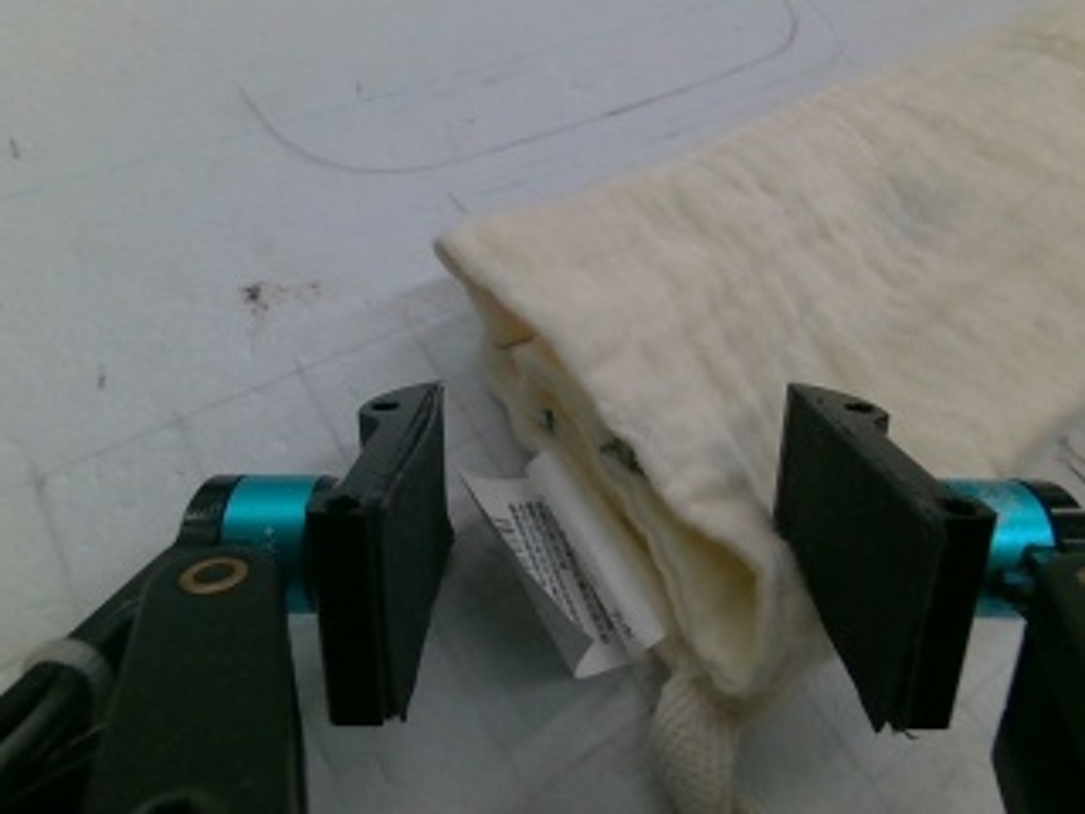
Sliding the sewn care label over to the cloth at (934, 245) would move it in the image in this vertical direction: up.
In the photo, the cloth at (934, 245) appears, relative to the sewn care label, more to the right.
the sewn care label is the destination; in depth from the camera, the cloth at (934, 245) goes closer
